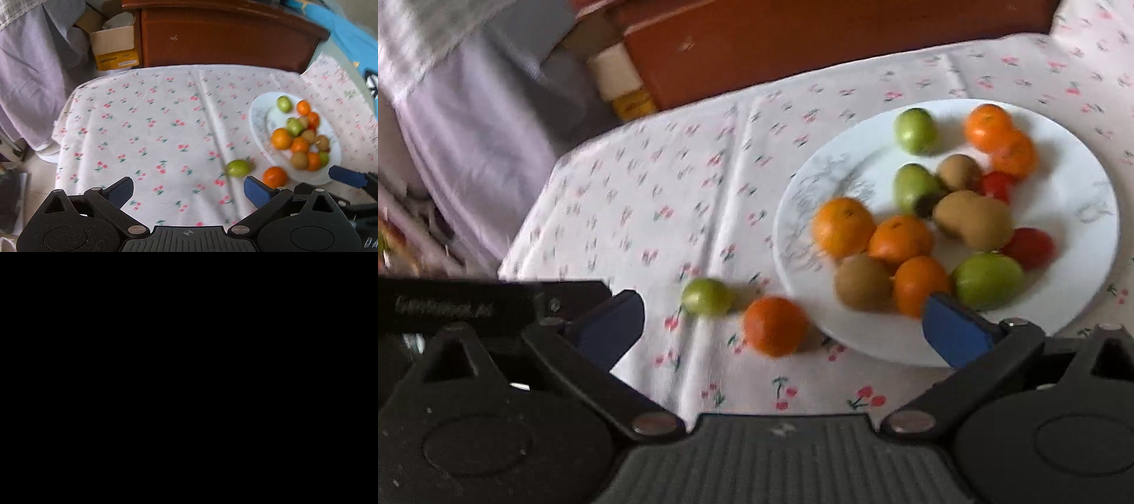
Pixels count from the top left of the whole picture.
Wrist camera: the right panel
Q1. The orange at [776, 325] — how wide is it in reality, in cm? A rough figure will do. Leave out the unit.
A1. 3

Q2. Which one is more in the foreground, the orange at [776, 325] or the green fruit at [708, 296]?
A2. orange

